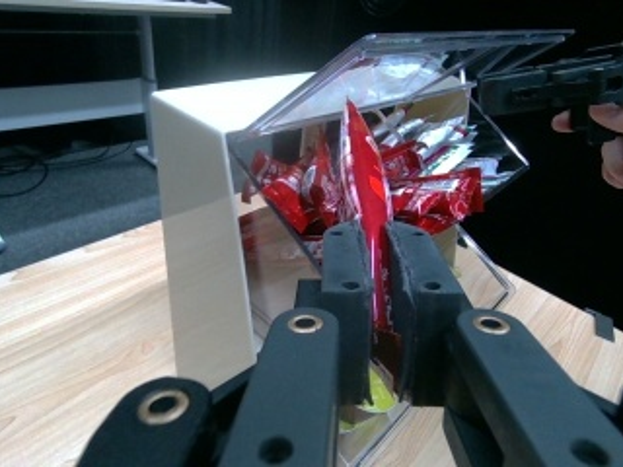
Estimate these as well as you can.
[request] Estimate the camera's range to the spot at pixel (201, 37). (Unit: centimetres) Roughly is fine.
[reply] Its depth is about 215 cm.
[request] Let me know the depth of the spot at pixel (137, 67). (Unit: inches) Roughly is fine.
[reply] Somewhere near 77 in.
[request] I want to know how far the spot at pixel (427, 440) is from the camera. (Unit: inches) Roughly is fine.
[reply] Close to 14 in.
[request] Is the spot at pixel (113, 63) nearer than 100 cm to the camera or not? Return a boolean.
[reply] false
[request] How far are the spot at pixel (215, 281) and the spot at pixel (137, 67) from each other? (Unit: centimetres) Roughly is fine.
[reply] 200 cm
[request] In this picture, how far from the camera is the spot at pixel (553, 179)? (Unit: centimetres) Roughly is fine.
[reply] Roughly 110 cm from the viewpoint.
